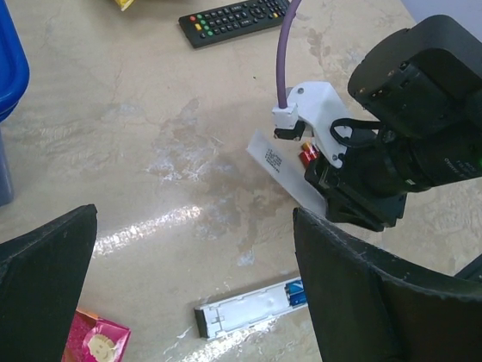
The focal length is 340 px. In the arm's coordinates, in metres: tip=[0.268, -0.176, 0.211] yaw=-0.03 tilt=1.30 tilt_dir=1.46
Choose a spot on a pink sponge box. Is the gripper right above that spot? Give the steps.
Pink sponge box: pixel (96, 340)
Where the gripper would land: (139, 270)
Offset right in the image ≈ -0.032 m
Offset up in the image ≈ -0.057 m
Image right, in the arm's axes = (cos(yaw), sin(yaw)) = (cos(-0.03), sin(-0.03)) = (1.000, -0.030)
Image up, in the arm's axes = (-sin(yaw), cos(yaw)) = (0.030, 1.000)
Move = offset right × image right + offset up × image up = -0.032 × (1.000, -0.030) + (-0.057) × (0.030, 1.000) = (-0.034, -0.056) m
Target = tip + move = (0.268, -0.176) + (-0.034, -0.056) = (0.234, -0.232) m
Distance to move = √((-0.034)² + (-0.056)²) = 0.066 m
Lined up (within 0.02 m)? 0.066 ≥ 0.02, so no
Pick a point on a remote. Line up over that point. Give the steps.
Remote: pixel (207, 28)
Where the gripper would land: (139, 270)
Offset right in the image ≈ 0.059 m
Offset up in the image ≈ 0.309 m
Image right, in the arm's axes = (cos(yaw), sin(yaw)) = (cos(-0.03), sin(-0.03)) = (1.000, -0.030)
Image up, in the arm's axes = (-sin(yaw), cos(yaw)) = (0.030, 1.000)
Move = offset right × image right + offset up × image up = 0.059 × (1.000, -0.030) + 0.309 × (0.030, 1.000) = (0.068, 0.307) m
Target = tip + move = (0.268, -0.176) + (0.068, 0.307) = (0.336, 0.131) m
Distance to move = √(0.068² + 0.307²) = 0.314 m
Lined up to begin with (within 0.02 m)? 0.314 ≥ 0.02, so no
